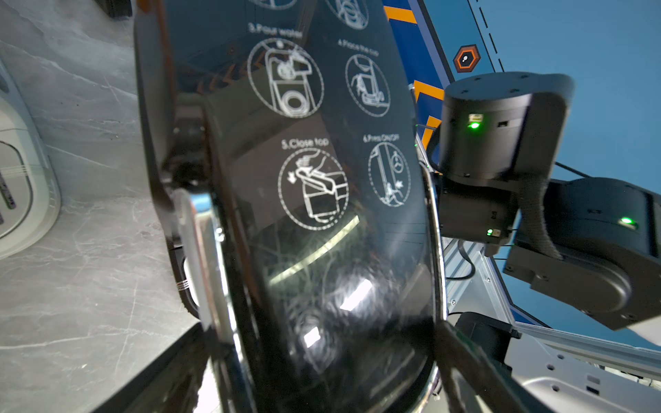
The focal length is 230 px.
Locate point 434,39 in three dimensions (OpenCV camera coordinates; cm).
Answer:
(22.9, -31.5, 47.4)

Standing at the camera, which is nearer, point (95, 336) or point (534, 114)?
point (534, 114)

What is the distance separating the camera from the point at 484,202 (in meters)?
0.178

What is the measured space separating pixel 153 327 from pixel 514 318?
0.780 metres

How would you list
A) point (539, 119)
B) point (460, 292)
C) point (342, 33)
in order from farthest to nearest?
point (460, 292)
point (539, 119)
point (342, 33)

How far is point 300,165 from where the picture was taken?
2.88 inches

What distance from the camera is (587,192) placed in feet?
0.541

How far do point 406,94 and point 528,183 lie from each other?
0.372 ft

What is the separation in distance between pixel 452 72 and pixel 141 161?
0.555 metres

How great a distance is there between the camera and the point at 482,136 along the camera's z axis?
0.487 feet

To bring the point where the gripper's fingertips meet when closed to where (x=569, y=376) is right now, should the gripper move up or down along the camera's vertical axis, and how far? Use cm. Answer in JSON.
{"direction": "down", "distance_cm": 12.0}

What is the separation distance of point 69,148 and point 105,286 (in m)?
0.127

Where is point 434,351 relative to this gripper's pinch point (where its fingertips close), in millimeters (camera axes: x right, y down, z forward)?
(46, 7, 0)

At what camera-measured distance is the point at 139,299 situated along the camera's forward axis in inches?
8.92

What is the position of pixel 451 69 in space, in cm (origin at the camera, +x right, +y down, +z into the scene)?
(26.4, -25.8, 47.4)

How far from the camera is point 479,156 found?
0.512 feet

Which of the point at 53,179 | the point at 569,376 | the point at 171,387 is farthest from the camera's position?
the point at 569,376

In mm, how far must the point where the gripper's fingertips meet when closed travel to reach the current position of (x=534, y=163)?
159

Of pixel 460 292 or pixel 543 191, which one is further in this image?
pixel 460 292

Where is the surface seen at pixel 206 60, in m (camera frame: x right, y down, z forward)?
(-0.033, -0.038, 0.065)

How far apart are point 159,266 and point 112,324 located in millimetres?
57

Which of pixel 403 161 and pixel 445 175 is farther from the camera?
pixel 445 175

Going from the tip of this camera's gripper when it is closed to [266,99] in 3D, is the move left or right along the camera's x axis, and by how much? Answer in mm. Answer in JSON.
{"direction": "left", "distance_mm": 18}

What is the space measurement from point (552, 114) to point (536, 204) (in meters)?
0.053

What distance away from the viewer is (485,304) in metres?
0.550

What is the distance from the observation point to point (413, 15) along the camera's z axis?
0.486 metres

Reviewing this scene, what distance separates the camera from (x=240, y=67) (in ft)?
0.228
